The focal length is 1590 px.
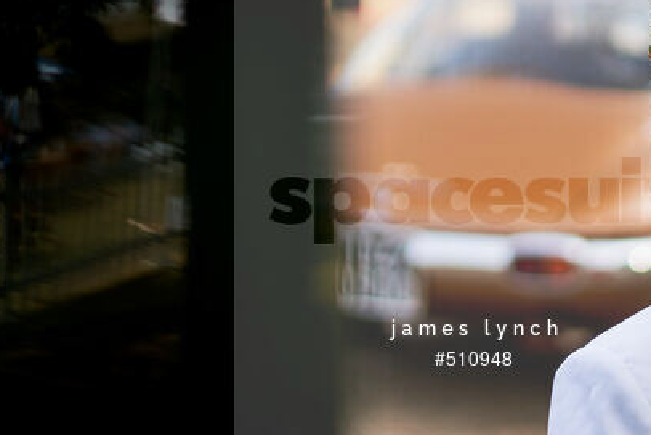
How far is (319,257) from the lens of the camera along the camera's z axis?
2.09 m

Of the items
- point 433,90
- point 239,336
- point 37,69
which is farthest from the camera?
point 433,90

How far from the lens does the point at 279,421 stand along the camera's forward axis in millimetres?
2031

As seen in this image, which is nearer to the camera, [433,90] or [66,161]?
[66,161]

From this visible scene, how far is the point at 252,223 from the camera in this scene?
1.94 metres

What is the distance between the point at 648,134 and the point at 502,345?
244 centimetres

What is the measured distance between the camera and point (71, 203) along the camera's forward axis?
5.54ft

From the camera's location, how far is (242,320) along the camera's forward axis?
6.40 feet

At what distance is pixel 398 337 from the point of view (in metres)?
5.18

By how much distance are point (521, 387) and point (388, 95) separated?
135cm

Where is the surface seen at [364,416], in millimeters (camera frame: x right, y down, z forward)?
(146, 739, 5919)

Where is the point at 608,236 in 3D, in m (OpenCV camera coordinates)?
(0.95, 0.07, 5.27)

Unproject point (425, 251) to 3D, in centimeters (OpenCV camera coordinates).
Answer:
(34, 11, 536)

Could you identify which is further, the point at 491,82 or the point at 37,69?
the point at 491,82

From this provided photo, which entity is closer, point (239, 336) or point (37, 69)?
point (37, 69)

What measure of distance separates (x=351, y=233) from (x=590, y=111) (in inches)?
55.7

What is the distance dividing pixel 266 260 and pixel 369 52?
5.19m

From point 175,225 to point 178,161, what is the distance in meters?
0.07

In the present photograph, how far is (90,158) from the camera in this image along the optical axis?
171 centimetres

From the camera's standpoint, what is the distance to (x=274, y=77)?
1.96 meters

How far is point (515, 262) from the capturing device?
5.32m

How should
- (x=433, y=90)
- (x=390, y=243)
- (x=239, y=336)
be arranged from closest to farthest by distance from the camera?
(x=239, y=336) < (x=390, y=243) < (x=433, y=90)

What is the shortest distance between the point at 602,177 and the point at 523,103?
2.77ft
